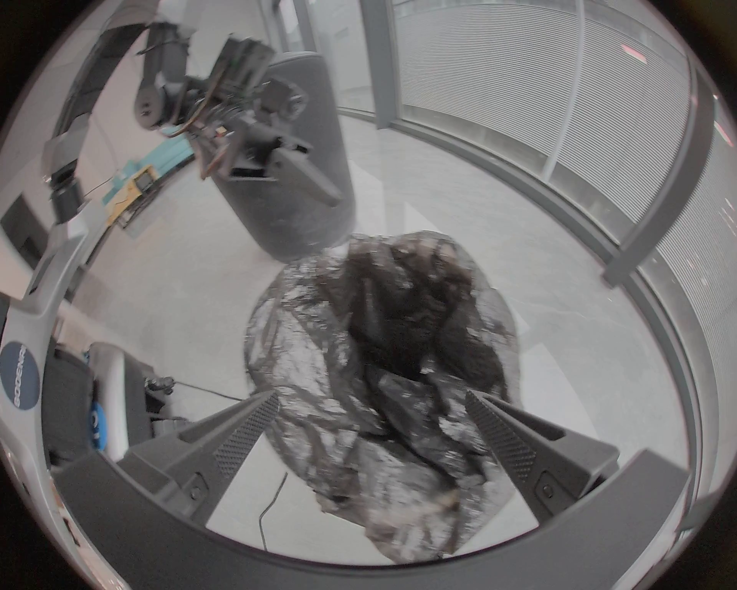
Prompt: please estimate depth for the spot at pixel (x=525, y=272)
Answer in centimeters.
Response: 43.4 centimeters

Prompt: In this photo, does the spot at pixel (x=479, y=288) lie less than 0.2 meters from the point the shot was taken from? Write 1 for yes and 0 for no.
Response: 1

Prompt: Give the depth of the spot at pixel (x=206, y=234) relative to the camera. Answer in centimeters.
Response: 71.8 centimeters

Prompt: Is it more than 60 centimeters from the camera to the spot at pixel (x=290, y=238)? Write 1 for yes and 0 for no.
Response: 0

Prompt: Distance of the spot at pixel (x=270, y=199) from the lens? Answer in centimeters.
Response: 33.8 centimeters

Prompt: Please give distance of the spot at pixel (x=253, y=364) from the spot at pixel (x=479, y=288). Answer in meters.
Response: 0.200 meters

